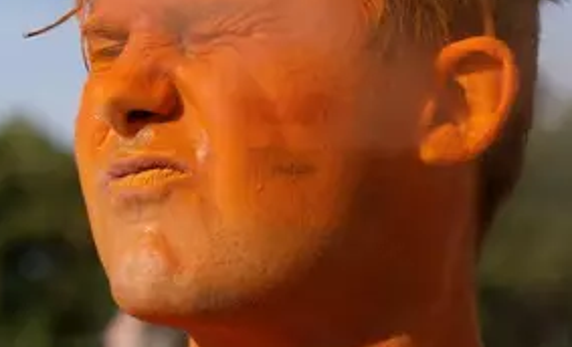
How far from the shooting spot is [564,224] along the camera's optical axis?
8.61ft

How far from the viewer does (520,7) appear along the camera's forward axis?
2655mm

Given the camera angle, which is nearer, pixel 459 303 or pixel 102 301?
pixel 459 303

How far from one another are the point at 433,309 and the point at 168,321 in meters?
0.40

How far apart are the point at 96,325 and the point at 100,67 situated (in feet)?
229

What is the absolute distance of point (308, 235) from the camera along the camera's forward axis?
234cm

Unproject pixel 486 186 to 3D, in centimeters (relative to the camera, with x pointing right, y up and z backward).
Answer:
(27, -2, -267)

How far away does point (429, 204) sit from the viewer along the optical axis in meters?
2.52

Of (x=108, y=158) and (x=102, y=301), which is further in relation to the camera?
(x=102, y=301)

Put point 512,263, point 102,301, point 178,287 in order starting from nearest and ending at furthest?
point 178,287 → point 512,263 → point 102,301

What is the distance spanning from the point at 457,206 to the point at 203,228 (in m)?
0.43

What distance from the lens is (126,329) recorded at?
22.2ft

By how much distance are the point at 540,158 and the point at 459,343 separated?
0.28m

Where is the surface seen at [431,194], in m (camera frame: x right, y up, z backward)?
(0.18, -0.03, -2.53)

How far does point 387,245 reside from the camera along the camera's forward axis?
8.04ft

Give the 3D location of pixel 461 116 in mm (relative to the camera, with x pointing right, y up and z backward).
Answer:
(226, 74, -2562)

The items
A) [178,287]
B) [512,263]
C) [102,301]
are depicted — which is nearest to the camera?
[178,287]

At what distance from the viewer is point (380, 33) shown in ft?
8.00

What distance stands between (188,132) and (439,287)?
43 cm

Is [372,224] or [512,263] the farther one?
[512,263]

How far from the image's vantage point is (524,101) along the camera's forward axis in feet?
8.59

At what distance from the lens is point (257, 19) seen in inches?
93.5

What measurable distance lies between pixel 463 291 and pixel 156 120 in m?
0.52
